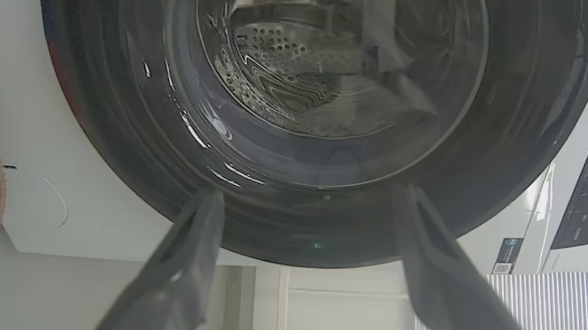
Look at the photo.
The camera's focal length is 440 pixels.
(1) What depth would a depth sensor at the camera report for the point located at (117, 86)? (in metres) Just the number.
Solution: 0.432
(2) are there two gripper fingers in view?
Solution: yes, there's one on the left and one on the right.
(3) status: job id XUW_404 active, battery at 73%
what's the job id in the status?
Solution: the job id is XUW_404.
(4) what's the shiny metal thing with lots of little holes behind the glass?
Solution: it's the machine's drum.
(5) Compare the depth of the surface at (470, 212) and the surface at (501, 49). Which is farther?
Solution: surface at (470, 212)
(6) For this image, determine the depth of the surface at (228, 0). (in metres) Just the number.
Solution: 0.438
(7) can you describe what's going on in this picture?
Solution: it's a close-up of a front-loading washer-type machine with a big round dark-rimmed glass door, and you can see a perforated metal drum through it. two grey gripper fingers reach in from the bottom of the frame. the machine's body is white, and there's a dark panel over at the right edge.
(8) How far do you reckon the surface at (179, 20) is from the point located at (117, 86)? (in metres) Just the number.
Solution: 0.087
